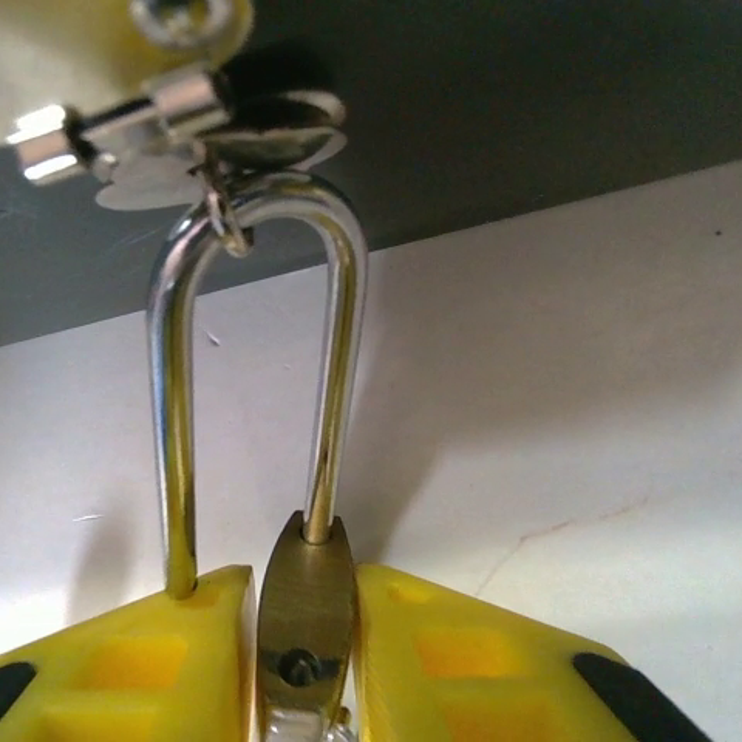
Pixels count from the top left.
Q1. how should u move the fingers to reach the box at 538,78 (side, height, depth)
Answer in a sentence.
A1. It's 1.9cm to the right, 7.2cm up and 1.1cm back.

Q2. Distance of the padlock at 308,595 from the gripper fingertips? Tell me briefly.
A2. Approximately 0.9cm.

